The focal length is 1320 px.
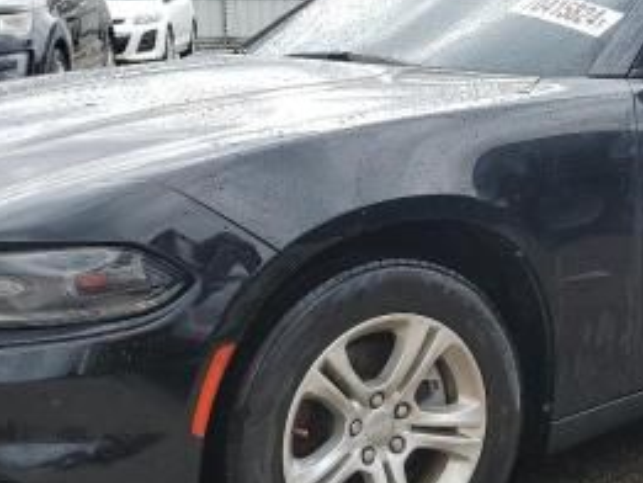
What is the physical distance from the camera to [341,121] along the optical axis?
9.35 ft

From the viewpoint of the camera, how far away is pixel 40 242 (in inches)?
98.4

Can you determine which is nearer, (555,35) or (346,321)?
(346,321)

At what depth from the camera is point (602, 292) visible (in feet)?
10.2

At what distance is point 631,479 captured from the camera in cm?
357

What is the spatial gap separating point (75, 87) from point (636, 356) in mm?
1616

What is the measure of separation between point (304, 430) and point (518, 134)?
820 mm

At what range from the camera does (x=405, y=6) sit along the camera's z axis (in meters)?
3.85

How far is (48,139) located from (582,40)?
1.33m

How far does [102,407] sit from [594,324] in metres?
1.23

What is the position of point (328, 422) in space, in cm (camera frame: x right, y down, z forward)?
(2, 38, 280)

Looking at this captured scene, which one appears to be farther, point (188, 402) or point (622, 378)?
point (622, 378)

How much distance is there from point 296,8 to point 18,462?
2275 mm

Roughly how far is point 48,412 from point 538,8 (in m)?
1.73

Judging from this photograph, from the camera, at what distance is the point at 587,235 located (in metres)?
3.05

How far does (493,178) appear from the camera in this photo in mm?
2897

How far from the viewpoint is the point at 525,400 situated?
3.13 meters

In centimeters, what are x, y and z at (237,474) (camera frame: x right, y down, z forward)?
(-16, 46, 261)

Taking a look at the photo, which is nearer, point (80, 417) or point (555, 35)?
point (80, 417)

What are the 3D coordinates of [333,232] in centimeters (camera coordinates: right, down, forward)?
(3, -2, 267)

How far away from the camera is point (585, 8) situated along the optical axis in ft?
11.2
